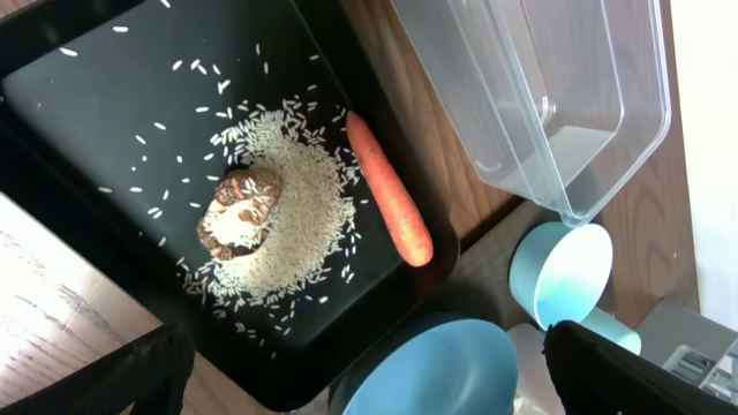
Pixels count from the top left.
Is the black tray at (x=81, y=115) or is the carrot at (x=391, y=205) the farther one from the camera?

The carrot, by depth.

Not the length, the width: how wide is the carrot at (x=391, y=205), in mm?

Probably around 23 mm.

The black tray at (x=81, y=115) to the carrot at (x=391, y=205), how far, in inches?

~7.7 in

